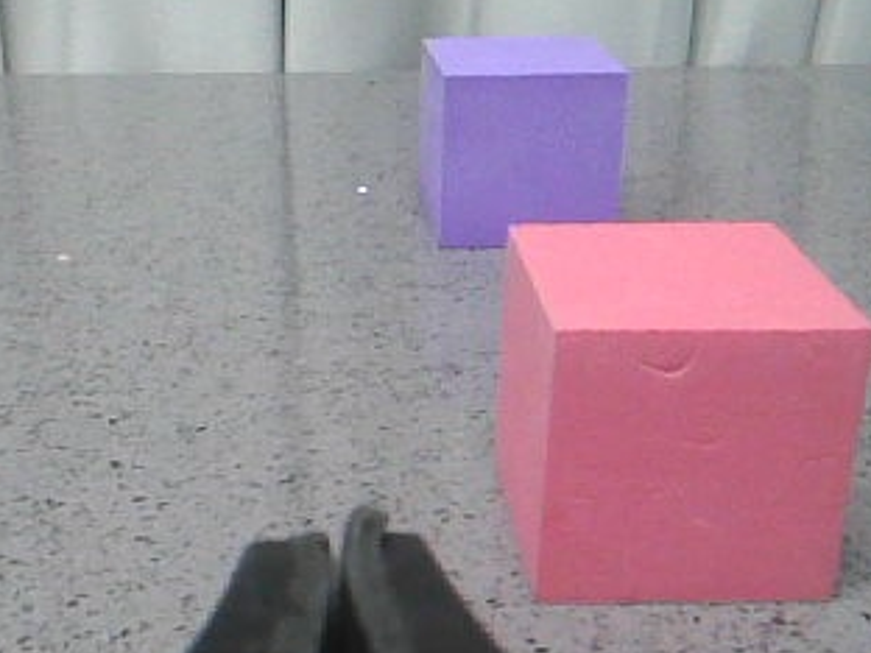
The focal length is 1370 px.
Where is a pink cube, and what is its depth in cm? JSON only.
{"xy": [685, 364], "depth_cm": 25.1}
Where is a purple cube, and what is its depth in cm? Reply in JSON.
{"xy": [526, 113], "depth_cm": 44.5}
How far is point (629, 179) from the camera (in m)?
0.533
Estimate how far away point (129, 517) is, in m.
0.303
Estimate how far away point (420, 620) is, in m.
0.101
